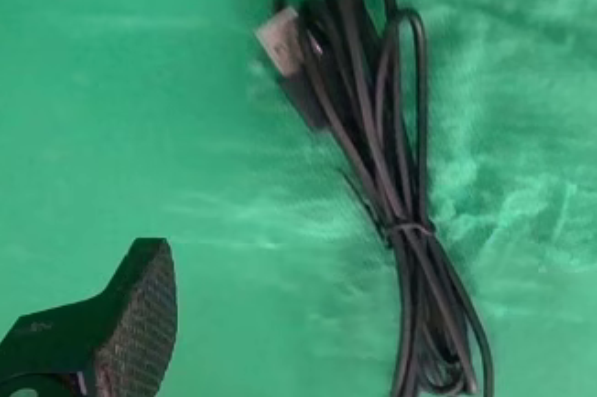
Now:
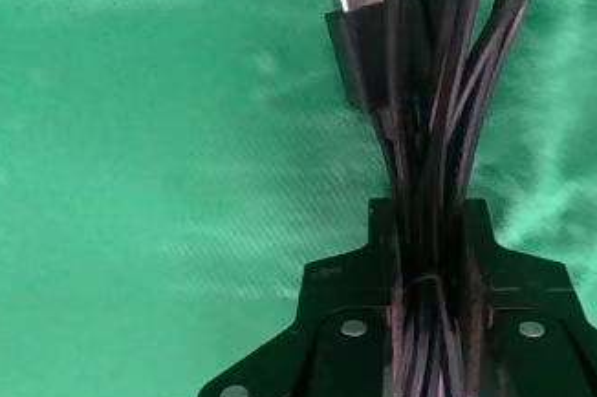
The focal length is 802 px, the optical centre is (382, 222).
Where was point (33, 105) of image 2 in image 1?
[78, 98]
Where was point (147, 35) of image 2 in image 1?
[166, 47]
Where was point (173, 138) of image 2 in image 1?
[183, 123]
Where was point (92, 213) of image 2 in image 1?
[120, 180]
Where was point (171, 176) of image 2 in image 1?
[181, 152]
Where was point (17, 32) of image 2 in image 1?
[68, 43]
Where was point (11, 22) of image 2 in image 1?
[64, 37]
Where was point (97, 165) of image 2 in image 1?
[125, 144]
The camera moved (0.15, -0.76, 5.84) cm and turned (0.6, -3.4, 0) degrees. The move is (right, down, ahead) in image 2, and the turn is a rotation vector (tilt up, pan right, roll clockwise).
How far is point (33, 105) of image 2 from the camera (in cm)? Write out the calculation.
In image 1: (78, 98)
Lens distortion: small
With the camera's turn undone = (78, 98) rotated by (-0.6, 3.4, 0) degrees = (132, 109)
Parallax in x = 132 - 33 = 99 px
Pixels from centre = 132 - 382 = -250 px
Depth = (focal length × move right - pixels from centre × move ahead) / parallax = (802 × 0.15 - (-250) × 5.84) / 99 = (120.3 - (-1460)) / 99 = 1580.3 / 99 = 16.0 cm
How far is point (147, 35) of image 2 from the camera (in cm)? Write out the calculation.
In image 1: (166, 47)
Lens distortion: small
With the camera's turn undone = (166, 47) rotated by (-0.6, 3.4, 0) degrees = (217, 58)
Parallax in x = 217 - 147 = 70 px
Pixels from centre = 217 - 382 = -165 px
Depth = (focal length × move right - pixels from centre × move ahead) / parallax = (802 × 0.15 - (-165) × 5.84) / 70 = (120.3 - (-963.6)) / 70 = 1083.9 / 70 = 15.5 cm
